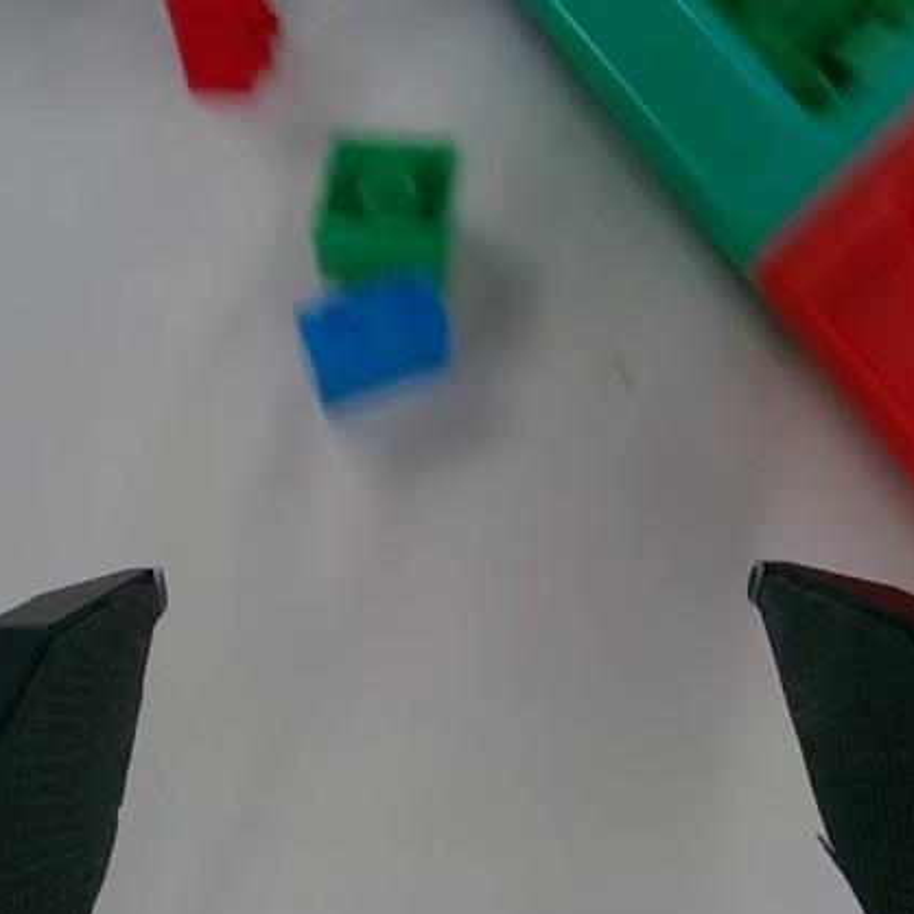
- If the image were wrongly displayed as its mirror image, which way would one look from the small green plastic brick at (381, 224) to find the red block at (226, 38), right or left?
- right
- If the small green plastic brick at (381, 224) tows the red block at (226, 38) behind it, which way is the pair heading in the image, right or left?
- right
